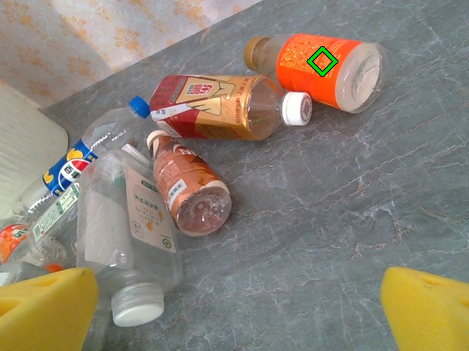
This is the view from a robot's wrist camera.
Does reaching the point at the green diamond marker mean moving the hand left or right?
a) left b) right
b
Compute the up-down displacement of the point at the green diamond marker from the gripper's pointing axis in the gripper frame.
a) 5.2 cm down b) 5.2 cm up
b
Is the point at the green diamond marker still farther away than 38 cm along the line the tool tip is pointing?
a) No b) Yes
a
